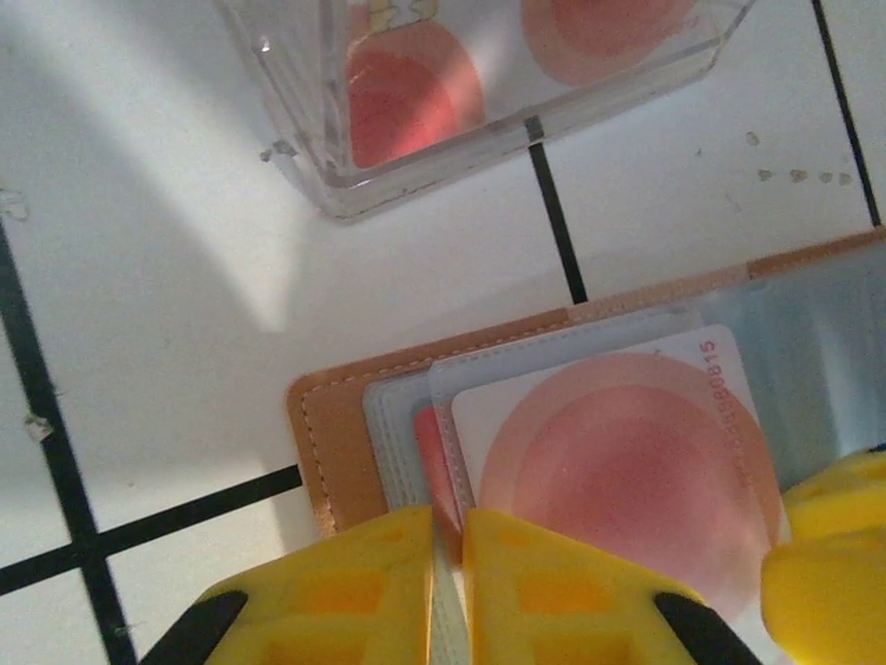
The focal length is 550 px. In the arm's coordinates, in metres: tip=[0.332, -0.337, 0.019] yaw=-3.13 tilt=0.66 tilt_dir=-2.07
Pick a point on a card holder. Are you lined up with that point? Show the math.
Card holder: at (338, 442)
Spot straight below the gripper: (448, 535)
Error right in the picture ≈ -0.018 m
Error up in the picture ≈ 0.015 m
Picture right, in the arm's axes = (cos(yaw), sin(yaw)) = (cos(-3.13), sin(-3.13)) = (-1.000, -0.012)
Picture up, in the arm's axes = (-sin(yaw), cos(yaw)) = (0.012, -1.000)
Move = error right * picture right + error up * picture up = -0.018 * (-1.000, -0.012) + 0.015 * (0.012, -1.000) = (0.018, -0.015) m
Goal = tip + move = (0.332, -0.337) + (0.018, -0.015) = (0.350, -0.352) m
Distance to move = sqrt(0.018^2 + (-0.015)^2) = 0.023 m
Lined up (within 0.02 m)? 0.023 >= 0.02, so no
